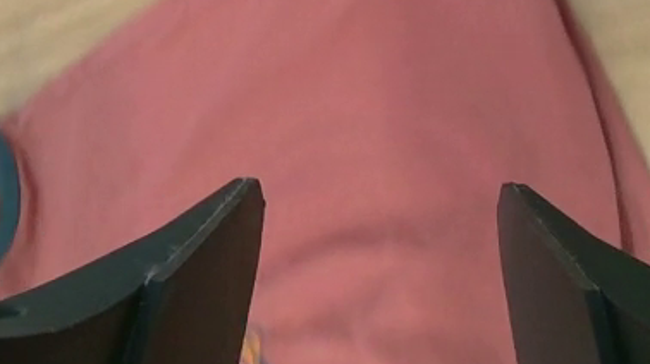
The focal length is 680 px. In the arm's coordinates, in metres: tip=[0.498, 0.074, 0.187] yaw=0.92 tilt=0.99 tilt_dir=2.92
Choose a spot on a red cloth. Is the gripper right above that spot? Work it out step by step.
Red cloth: at (375, 59)
Where the gripper would land: (587, 154)
Error right in the picture ≈ -0.107 m
Error up in the picture ≈ 0.044 m
Picture right, in the arm's axes = (cos(yaw), sin(yaw)) = (cos(0.92), sin(0.92)) = (0.606, 0.796)
Picture up, in the arm's axes = (-sin(yaw), cos(yaw)) = (-0.796, 0.606)
Move = error right × picture right + error up × picture up = -0.107 × (0.606, 0.796) + 0.044 × (-0.796, 0.606) = (-0.100, -0.059) m
Goal = tip + move = (0.498, 0.074) + (-0.100, -0.059) = (0.398, 0.015) m
Length of the move = √((-0.100)² + (-0.059)²) = 0.116 m
Lined up (within 0.02 m)? 0.116 ≥ 0.02, so no
